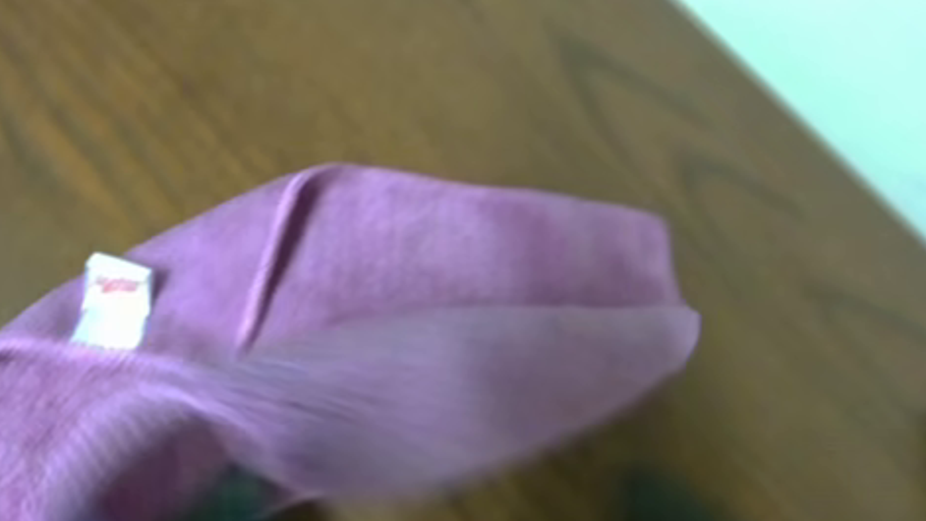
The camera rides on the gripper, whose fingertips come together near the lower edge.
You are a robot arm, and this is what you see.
What's the horizontal offset of the tag from the tool tip in this view in mm? Roughly is fine. left by 114mm
In gripper-forward terms, how far away is the tag from the tips in mm? Roughly is fine. 124mm
